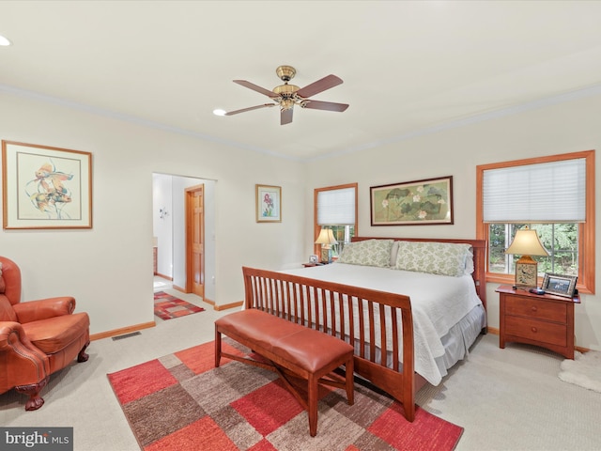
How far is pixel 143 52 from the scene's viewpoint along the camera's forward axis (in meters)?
2.22

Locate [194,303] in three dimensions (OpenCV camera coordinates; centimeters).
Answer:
(-182, 133, 487)

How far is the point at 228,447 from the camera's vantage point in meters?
1.69

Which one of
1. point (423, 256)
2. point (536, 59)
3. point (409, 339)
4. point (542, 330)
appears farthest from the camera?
point (423, 256)

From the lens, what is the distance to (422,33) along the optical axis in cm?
202

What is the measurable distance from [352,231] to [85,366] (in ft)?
13.2

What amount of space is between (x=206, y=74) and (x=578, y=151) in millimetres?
3770

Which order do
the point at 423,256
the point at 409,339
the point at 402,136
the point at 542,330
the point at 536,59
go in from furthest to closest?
the point at 402,136, the point at 423,256, the point at 542,330, the point at 536,59, the point at 409,339

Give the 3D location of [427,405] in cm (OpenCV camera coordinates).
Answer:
(93, 131, 206)

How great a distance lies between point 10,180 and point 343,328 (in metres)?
3.48

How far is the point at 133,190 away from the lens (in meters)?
3.56

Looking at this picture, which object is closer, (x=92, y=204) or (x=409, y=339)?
(x=409, y=339)

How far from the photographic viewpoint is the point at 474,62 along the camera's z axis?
237 centimetres

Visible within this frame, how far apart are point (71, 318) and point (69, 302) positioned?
28 centimetres

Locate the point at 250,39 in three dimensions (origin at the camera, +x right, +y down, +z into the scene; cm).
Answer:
(-37, -136, 208)

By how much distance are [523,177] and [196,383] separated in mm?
3988

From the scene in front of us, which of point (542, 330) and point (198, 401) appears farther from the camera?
point (542, 330)

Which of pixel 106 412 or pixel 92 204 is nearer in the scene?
pixel 106 412

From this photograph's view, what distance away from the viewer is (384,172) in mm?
4484

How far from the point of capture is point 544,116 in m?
3.09

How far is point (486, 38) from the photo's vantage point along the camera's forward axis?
2072mm

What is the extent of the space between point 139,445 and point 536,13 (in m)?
3.68

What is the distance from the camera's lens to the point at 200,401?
2123 mm
